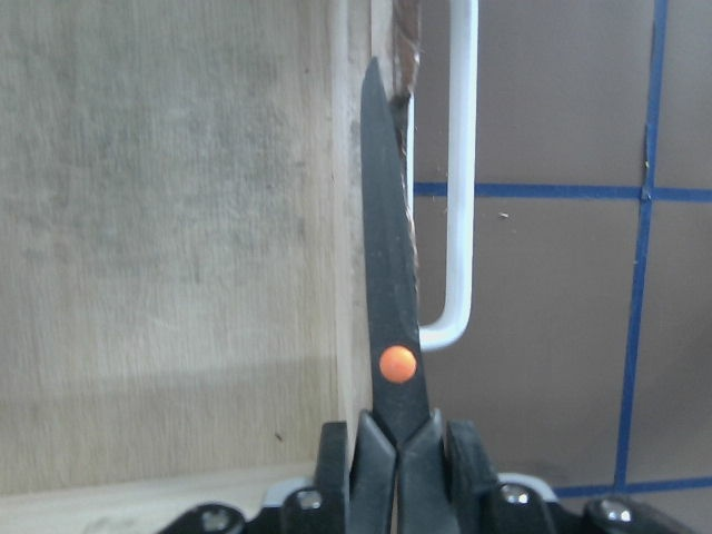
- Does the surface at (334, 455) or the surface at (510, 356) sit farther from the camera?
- the surface at (510, 356)
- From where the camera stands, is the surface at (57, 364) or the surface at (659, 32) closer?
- the surface at (57, 364)
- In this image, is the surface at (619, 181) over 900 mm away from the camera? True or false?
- false
